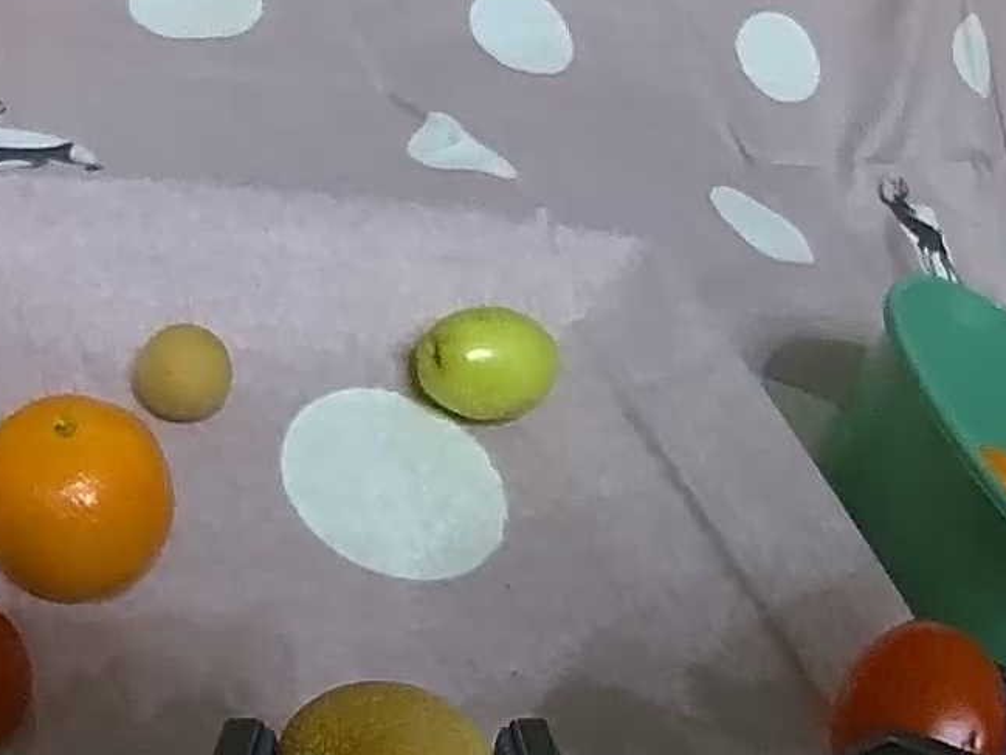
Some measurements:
### Would the test x < width / 2 evaluate to true for the small tan fruit at pixel (183, 372)?
yes

### An arm moving in from the image's right side grabs the first object it reaches horizontally. Which is it, the green fruit at pixel (485, 360) or the small tan fruit at pixel (183, 372)?
the green fruit

